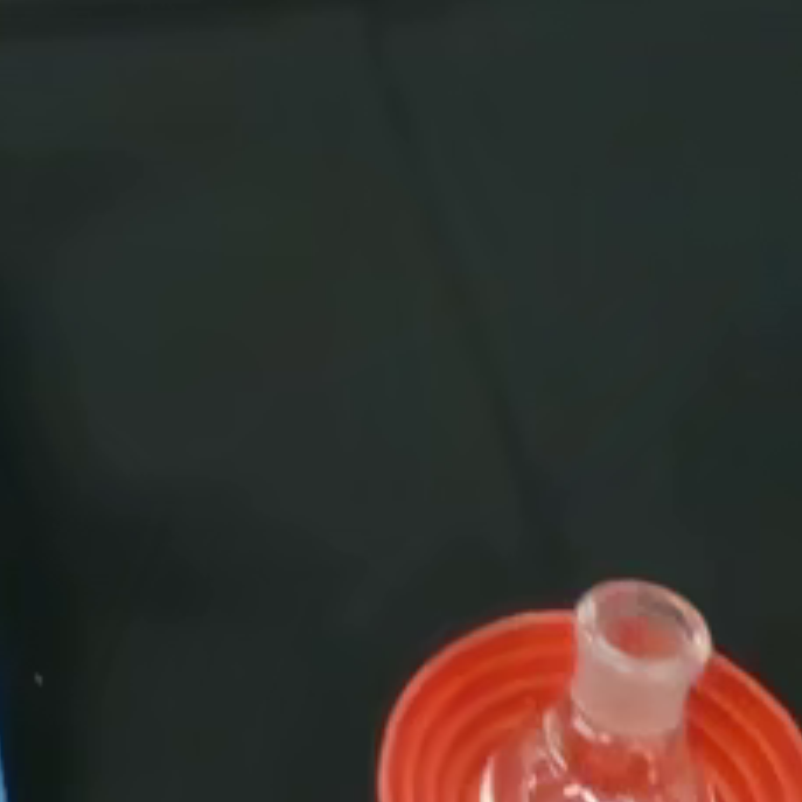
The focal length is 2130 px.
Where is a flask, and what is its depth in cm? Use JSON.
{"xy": [604, 786], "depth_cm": 44.9}
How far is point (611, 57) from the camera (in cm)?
72.8
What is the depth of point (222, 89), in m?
0.723
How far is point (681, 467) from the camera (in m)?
0.590
